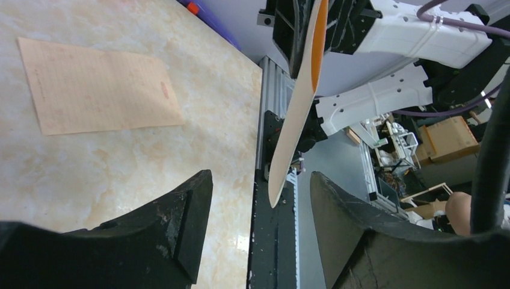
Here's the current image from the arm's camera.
Question: Work out how long the paper seen at x=101, y=90 is. [cm] No need to be exact. Reply in plain English.
Answer: Lengthwise, the paper seen at x=101, y=90 comes in at around 21 cm.

Question: Estimate how far from the lens the paper seen at x=101, y=90 is. [cm] No need to be exact. Reply in plain English.
Answer: Looking through the camera, the paper seen at x=101, y=90 is about 39 cm away.

